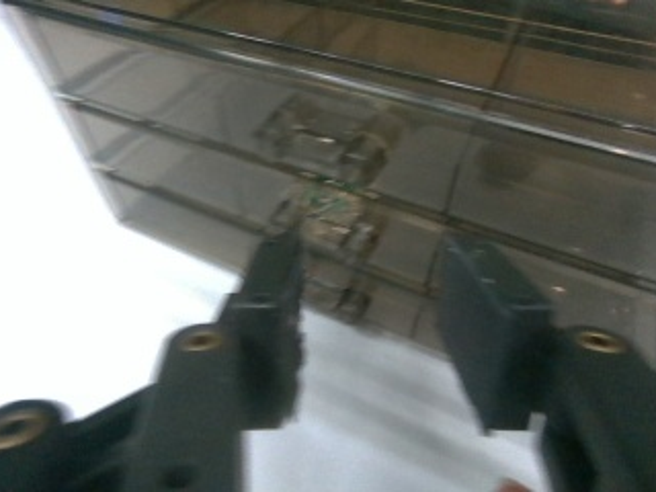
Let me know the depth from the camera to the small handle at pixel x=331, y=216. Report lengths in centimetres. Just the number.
14.3
